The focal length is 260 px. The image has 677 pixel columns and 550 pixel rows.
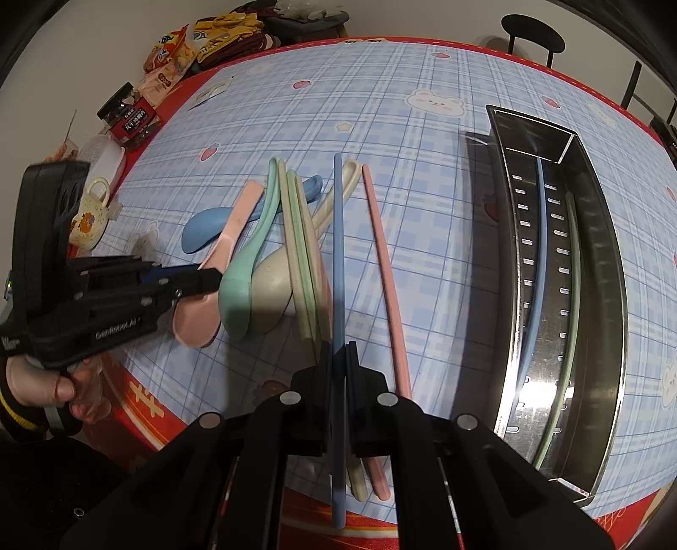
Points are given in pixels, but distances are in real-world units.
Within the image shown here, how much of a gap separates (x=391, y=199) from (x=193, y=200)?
207 millimetres

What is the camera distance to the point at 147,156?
0.336 m

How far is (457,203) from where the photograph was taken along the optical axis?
6.85 inches

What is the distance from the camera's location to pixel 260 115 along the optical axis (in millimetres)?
275

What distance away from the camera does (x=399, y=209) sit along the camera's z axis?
0.597ft

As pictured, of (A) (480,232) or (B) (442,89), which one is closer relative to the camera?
(A) (480,232)

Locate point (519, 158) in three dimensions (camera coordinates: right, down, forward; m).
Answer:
(0.166, -0.113, 0.174)

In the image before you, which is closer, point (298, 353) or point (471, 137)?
point (298, 353)

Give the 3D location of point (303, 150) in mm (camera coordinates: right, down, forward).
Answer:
(-32, -126, 228)

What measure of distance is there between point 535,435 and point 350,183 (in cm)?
22.4

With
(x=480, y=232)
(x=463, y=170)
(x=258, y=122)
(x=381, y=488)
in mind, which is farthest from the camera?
(x=258, y=122)

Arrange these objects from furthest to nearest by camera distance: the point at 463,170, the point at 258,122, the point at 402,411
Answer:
the point at 258,122, the point at 463,170, the point at 402,411

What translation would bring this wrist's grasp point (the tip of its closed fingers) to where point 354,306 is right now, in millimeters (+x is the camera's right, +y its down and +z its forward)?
(10, -21, 36)

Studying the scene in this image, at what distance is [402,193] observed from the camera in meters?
0.187

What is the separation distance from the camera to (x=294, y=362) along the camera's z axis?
0.161 m

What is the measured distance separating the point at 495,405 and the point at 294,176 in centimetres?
20.1

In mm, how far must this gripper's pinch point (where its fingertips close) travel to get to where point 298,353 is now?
43

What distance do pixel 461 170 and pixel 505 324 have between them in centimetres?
13.3

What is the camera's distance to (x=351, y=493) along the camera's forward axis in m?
0.122

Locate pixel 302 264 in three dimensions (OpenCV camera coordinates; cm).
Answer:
(-2.1, -1.1, 16.2)

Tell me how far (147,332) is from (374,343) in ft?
0.443

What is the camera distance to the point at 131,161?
35.5 centimetres

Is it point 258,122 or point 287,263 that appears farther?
point 258,122

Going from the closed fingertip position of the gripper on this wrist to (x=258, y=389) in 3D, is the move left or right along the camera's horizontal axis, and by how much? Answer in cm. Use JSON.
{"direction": "left", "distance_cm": 5.4}

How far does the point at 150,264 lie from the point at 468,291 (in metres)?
0.233

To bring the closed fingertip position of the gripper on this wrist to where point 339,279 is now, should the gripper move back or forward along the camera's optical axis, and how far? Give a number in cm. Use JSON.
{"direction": "forward", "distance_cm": 2.0}

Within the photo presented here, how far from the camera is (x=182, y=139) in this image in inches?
12.33
